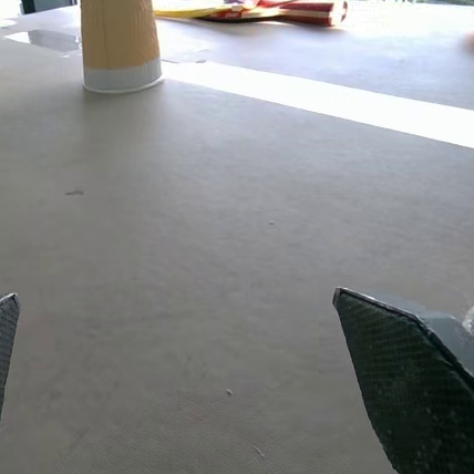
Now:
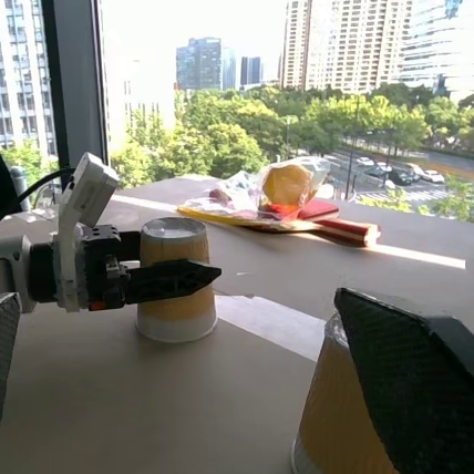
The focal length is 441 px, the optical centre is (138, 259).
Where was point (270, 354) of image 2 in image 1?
[212, 96]
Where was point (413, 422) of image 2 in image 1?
on the gripper
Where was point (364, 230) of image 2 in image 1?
[329, 6]
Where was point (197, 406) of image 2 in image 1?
[134, 128]
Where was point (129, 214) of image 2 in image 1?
hidden
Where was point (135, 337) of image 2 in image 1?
[82, 93]
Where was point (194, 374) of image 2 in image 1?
[135, 111]
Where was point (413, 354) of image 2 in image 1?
on the gripper
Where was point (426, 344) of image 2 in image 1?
on the gripper
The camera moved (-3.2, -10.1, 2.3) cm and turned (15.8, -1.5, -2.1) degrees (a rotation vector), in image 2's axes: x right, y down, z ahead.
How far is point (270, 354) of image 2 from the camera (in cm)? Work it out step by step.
Same point in image 1: (212, 96)
Lens distortion: small
With the camera's turn undone = (212, 96) rotated by (-15.8, 1.5, 2.1) degrees = (223, 227)
Disparity in y = 227 − 354 = -127 px
Pixels from centre = 227 − 259 = -32 px
Depth = (focal length × move down − pixels from centre × move ahead) ÷ disparity = (441 × (-10.1) − (-32) × 2.3) ÷ (-127) = (-4454.1 − (-73.6)) ÷ (-127) = -4380.5 ÷ (-127) = 34.5 cm
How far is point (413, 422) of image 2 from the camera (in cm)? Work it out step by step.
Same point in image 1: it moves with the camera, so can't triangulate
Depth ≈ 7.4 cm
